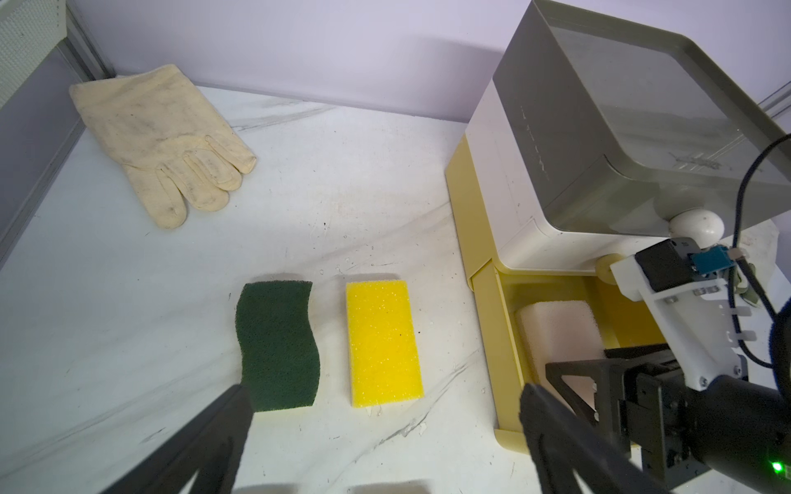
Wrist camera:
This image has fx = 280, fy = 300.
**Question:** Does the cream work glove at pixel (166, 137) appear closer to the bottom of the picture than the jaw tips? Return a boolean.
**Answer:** False.

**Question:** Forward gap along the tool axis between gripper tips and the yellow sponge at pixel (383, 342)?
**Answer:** It's 0.15 metres.

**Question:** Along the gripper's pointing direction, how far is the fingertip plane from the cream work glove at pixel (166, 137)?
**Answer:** 0.31 metres ahead.

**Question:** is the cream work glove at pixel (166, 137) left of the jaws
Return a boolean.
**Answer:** True

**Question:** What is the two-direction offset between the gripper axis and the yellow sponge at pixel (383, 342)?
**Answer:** The alignment correction needed for the yellow sponge at pixel (383, 342) in gripper coordinates is 0.01 metres to the left and 0.13 metres down.

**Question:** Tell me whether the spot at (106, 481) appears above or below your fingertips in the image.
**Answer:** In the image, the spot at (106, 481) is below the fingertips.

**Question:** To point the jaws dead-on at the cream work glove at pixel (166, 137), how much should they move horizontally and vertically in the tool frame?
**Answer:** You'd move 0.28 metres to the left and 0.04 metres up.

